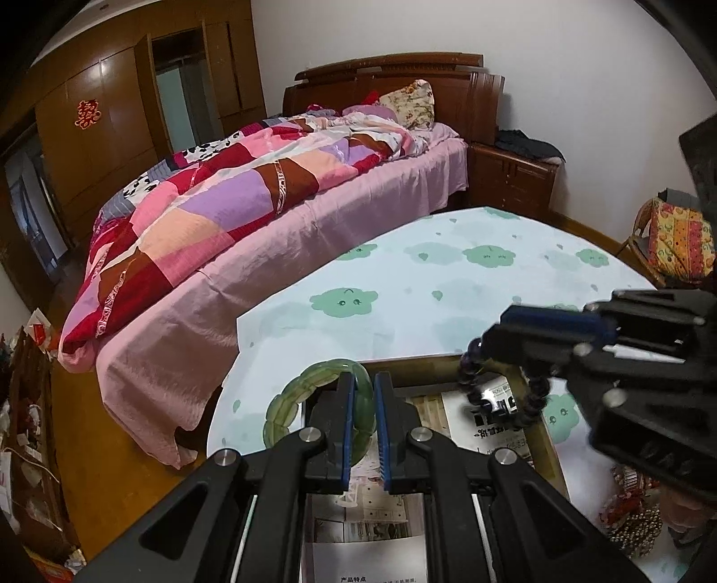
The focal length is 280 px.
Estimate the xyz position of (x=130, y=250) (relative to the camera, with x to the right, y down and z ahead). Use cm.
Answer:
(-67.3, -17.1, 57.9)

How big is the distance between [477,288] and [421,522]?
230 millimetres

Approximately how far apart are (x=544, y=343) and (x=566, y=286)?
10.01 inches

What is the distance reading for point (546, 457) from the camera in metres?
0.123

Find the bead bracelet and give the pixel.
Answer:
[531, 404]

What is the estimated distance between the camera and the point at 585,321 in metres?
0.083

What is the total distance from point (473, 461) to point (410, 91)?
6.125ft

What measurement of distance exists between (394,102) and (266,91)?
213.5cm

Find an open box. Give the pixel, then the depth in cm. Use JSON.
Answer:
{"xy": [545, 431], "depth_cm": 13.2}

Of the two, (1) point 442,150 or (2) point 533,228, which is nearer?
(2) point 533,228

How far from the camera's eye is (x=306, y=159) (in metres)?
0.858

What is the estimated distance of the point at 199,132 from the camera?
2.470 m

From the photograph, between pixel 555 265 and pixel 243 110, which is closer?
pixel 555 265

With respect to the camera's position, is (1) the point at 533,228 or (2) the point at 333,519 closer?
(2) the point at 333,519

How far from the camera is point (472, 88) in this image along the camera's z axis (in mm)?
1125

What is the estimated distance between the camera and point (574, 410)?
173mm

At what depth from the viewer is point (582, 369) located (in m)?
0.067

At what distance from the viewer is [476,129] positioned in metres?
1.272

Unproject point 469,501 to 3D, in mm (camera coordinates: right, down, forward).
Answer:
(25, 45, 50)

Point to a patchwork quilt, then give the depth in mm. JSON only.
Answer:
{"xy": [251, 202], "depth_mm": 689}

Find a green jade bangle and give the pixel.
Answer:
(294, 397)
